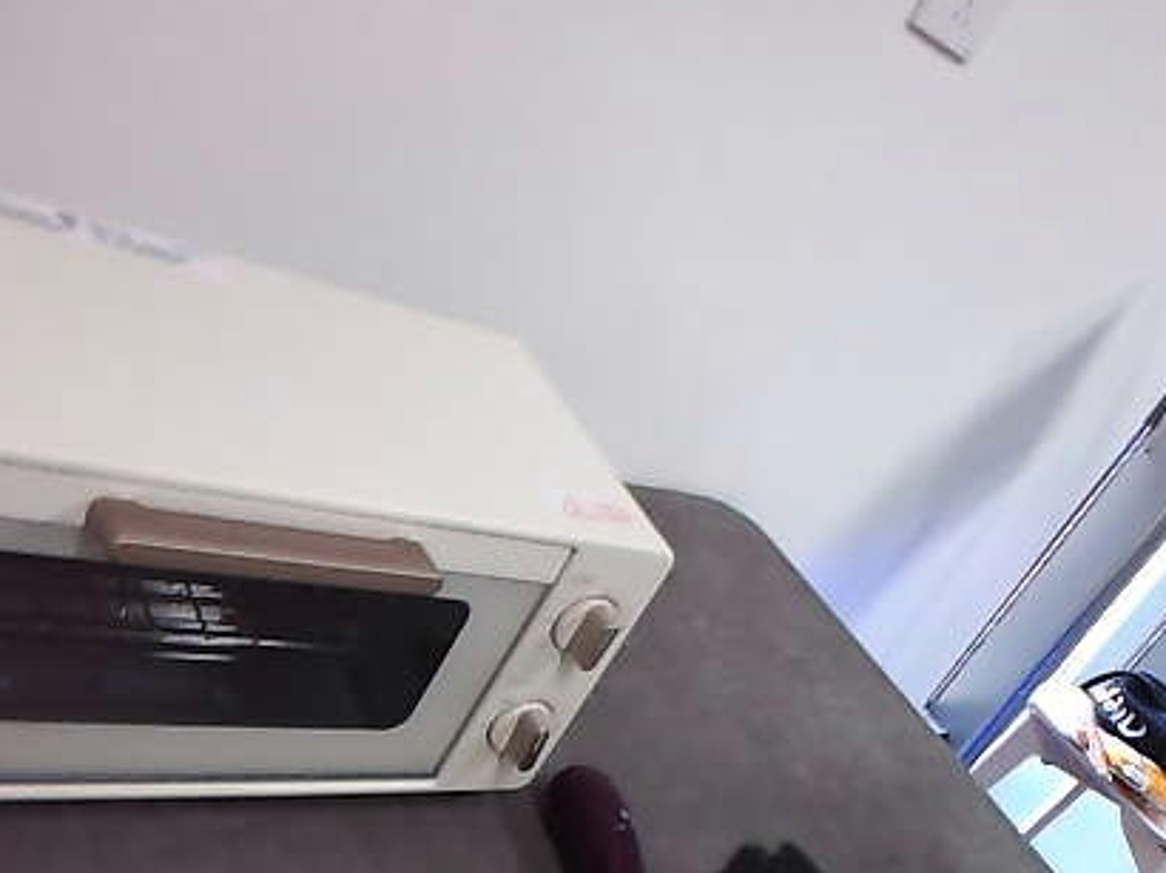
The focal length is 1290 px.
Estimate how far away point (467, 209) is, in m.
0.915
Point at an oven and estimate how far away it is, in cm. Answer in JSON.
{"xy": [209, 510], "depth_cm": 48.6}
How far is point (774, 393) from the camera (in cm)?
125.0
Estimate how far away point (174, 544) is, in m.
0.463
